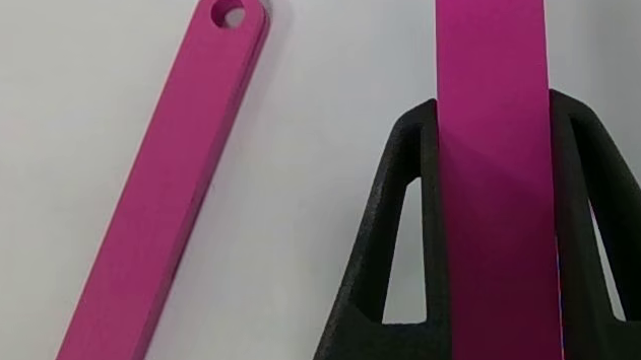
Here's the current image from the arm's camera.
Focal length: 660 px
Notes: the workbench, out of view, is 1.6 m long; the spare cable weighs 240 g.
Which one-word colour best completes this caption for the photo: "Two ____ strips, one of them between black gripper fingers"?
Pink
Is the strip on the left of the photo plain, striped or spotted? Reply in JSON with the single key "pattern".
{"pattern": "plain"}
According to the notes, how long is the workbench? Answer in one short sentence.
The workbench is 1.6 m long.
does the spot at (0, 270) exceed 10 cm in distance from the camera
yes
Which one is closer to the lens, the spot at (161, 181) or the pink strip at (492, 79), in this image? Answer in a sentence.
Measured from the camera, the closer of the spot at (161, 181) and the pink strip at (492, 79) is the pink strip at (492, 79).
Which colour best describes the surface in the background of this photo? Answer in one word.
White
